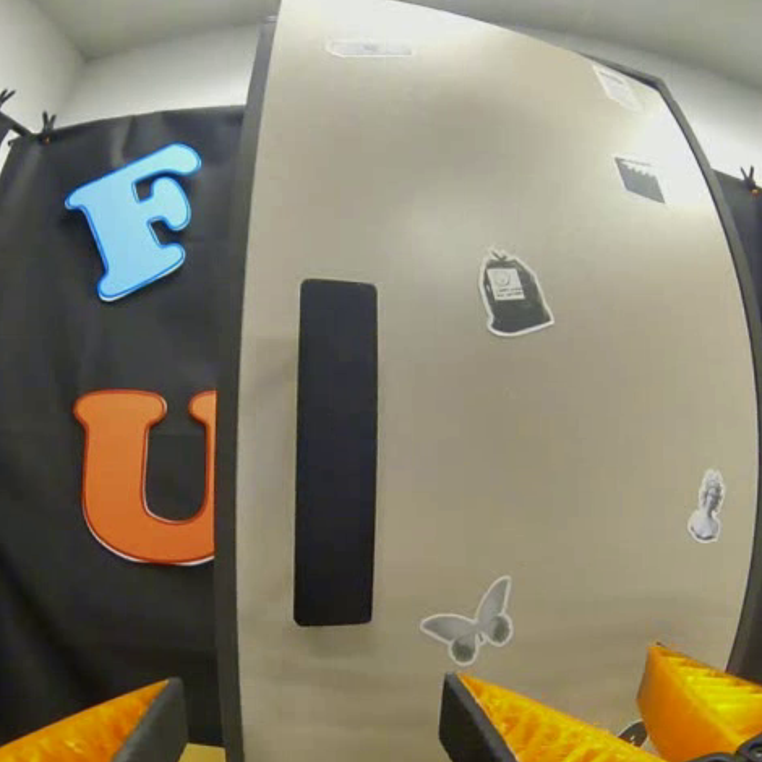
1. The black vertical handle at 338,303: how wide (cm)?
I'd say 4 centimetres.
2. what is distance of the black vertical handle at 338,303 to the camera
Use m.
Its depth is about 0.26 metres.
